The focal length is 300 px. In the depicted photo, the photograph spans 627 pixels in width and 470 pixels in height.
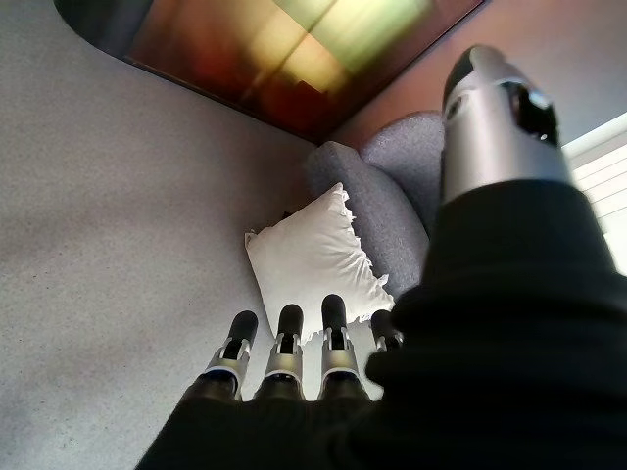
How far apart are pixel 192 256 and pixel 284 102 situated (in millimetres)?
1017

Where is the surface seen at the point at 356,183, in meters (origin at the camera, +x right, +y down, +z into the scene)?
(0.147, -0.198, 1.040)

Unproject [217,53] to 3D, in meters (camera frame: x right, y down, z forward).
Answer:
(-0.372, -0.734, 1.189)

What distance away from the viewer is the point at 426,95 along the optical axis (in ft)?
5.290

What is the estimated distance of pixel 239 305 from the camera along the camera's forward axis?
98.4 centimetres

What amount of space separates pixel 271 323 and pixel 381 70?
1.440m

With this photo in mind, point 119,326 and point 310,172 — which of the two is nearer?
point 119,326

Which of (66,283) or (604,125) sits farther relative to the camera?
(604,125)

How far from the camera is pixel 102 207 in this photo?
0.796 metres

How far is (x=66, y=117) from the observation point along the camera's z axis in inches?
32.63

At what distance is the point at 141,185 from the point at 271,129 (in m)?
0.838

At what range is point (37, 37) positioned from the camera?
85.2 cm

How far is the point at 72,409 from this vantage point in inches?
23.74

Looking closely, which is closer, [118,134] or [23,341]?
[23,341]

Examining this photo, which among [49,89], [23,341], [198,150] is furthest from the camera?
[198,150]

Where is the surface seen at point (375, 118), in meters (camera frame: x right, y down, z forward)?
(0.365, -0.715, 1.779)

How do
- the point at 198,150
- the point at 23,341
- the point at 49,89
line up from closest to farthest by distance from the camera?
the point at 23,341 < the point at 49,89 < the point at 198,150

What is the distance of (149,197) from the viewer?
90.6 cm

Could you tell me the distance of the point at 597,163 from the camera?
1.700 m

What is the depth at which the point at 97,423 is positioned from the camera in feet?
2.040

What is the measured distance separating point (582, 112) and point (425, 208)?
0.738 meters

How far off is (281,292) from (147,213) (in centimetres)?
45.7

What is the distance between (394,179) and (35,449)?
1431mm
